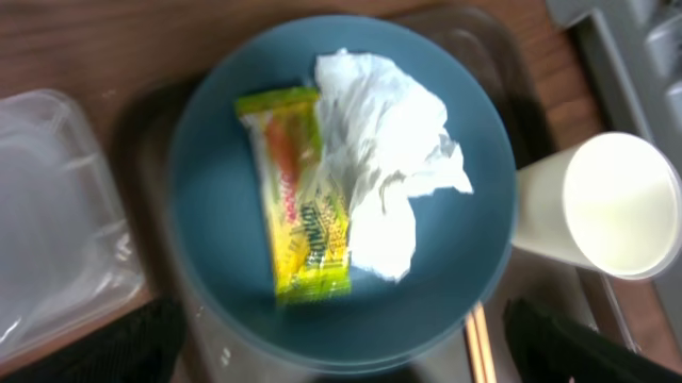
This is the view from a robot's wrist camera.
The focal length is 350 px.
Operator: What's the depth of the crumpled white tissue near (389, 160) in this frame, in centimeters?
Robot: Depth: 21.4 centimeters.
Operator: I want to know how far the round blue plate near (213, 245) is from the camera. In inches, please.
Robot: The depth is 8.0 inches.
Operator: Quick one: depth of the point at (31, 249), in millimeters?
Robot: Estimated at 207 millimeters.
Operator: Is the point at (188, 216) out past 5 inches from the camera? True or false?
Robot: true
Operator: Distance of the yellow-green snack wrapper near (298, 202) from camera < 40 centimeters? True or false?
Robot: true
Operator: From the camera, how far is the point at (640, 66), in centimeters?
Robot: Roughly 24.7 centimeters.
